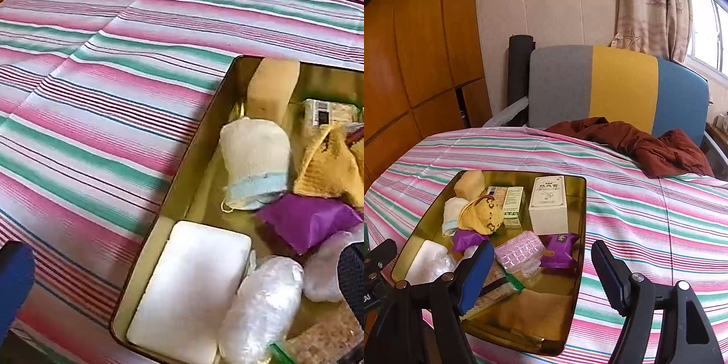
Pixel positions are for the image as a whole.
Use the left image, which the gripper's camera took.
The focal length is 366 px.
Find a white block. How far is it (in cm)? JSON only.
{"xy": [191, 292], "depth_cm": 22.2}
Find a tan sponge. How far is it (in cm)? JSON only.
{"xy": [273, 87], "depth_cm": 29.9}
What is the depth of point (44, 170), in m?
0.33
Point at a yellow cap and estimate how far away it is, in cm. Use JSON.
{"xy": [348, 160], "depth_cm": 22.6}
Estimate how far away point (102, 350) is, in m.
0.22
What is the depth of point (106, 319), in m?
0.23
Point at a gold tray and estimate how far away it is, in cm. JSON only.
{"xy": [206, 137], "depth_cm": 29.4}
